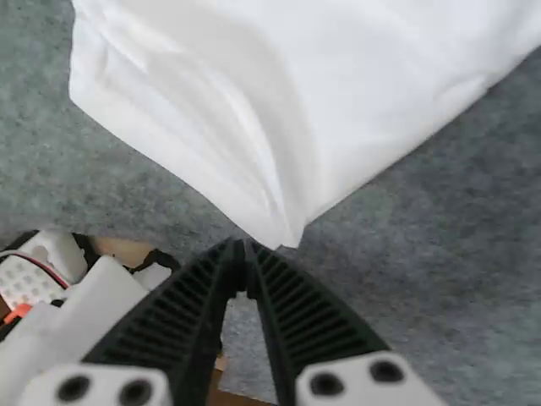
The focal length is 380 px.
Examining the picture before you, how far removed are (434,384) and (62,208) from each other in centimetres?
21.4

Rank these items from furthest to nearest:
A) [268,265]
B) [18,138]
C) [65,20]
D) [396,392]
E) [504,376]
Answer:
[504,376]
[18,138]
[65,20]
[268,265]
[396,392]

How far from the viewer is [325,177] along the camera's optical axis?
0.513ft

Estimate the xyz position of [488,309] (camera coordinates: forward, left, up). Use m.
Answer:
(0.178, -0.103, -0.051)

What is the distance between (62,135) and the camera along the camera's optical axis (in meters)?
0.17

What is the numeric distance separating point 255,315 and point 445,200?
11.1 cm

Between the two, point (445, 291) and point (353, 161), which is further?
point (445, 291)

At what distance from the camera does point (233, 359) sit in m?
0.23

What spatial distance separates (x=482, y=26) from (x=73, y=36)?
14.1cm

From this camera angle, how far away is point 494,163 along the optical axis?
0.14 meters

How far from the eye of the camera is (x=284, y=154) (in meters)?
0.15

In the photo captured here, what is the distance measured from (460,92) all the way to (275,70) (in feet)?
0.21

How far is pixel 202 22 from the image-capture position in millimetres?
133

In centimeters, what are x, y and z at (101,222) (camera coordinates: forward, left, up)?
(18.6, 7.9, -1.2)

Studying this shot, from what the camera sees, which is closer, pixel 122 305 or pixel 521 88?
pixel 521 88

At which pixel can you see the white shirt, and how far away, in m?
[286,101], 0.142 m

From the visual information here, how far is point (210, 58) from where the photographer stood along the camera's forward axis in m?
0.14

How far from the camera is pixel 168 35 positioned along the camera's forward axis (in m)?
0.14
